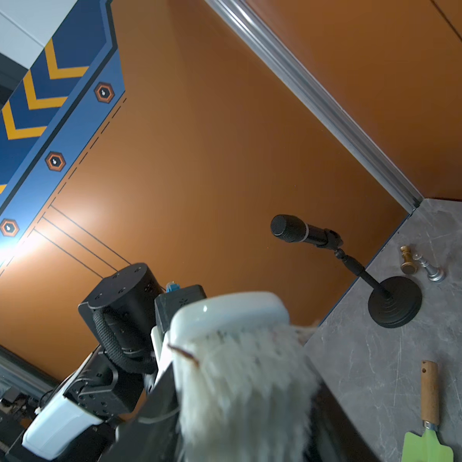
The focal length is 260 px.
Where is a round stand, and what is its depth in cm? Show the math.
Location: (393, 312)
Edge pixels: (376, 322), (413, 281)
Size in pixels = sqrt((413 - 376)^2 + (322 - 281)^2) = 55 px
True size ≈ 11.2 cm
Distance = focal length * true size / size in pixels = 260 * 11.2 / 55 = 52.9 cm
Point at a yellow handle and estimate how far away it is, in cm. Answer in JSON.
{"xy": [429, 368], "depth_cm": 40.6}
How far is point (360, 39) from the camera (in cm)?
45.6
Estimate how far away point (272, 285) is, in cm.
75.0
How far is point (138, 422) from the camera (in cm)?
6.5
